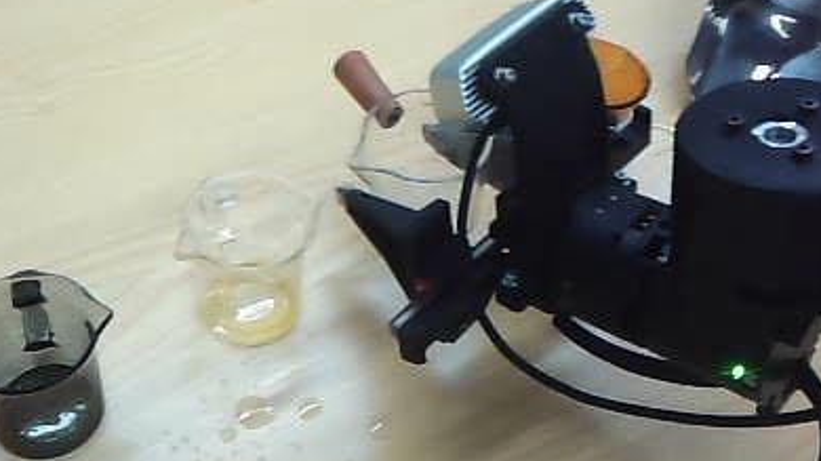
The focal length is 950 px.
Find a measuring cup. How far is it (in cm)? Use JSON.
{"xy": [245, 232], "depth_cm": 50.1}
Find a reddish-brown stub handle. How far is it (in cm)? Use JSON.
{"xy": [352, 68], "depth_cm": 49.6}
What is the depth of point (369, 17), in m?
0.629
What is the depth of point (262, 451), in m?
0.416
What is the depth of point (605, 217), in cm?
37.1
